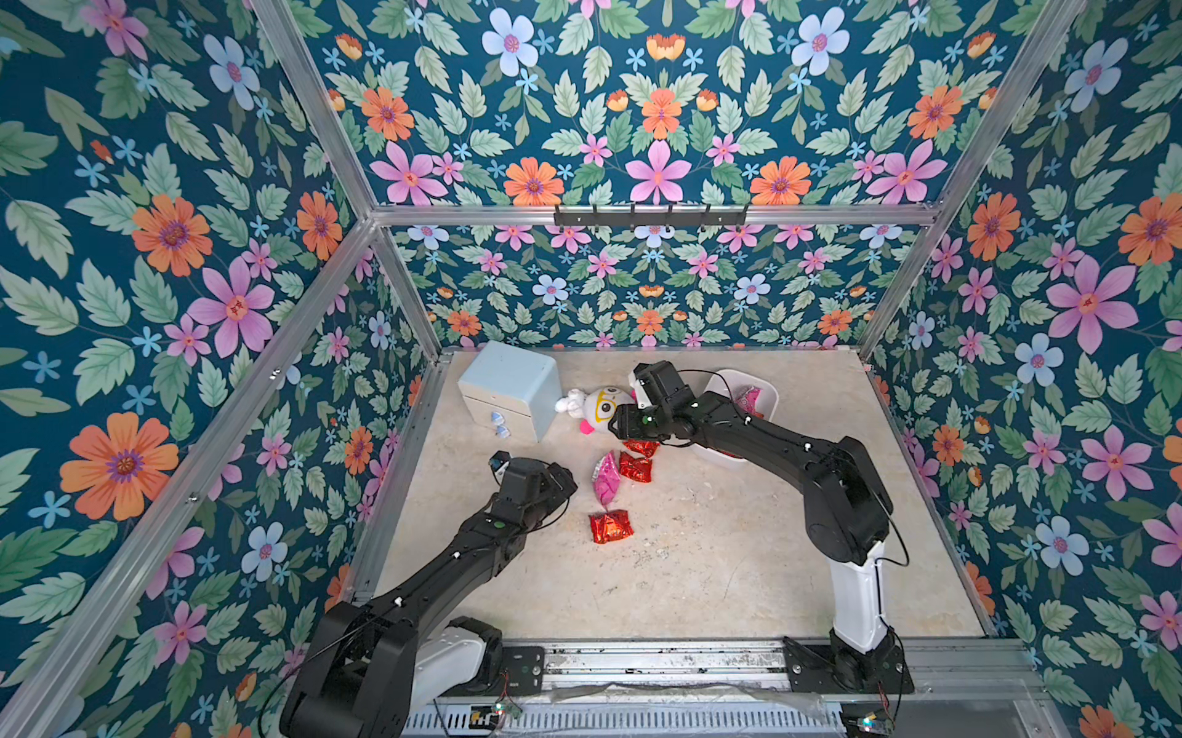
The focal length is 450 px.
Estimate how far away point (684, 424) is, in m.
0.69
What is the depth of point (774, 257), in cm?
105.6
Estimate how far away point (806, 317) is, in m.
1.18
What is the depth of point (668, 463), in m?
1.01
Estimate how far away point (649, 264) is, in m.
1.07
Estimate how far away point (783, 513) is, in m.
0.93
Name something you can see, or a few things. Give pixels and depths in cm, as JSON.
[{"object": "small white plush bunny", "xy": [572, 402], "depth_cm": 105.7}]
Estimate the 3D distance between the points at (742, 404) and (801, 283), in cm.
35.5
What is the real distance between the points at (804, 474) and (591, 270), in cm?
72.8
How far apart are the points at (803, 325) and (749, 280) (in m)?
0.22
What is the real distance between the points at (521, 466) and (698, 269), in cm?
65.5
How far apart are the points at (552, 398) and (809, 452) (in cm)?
64.8
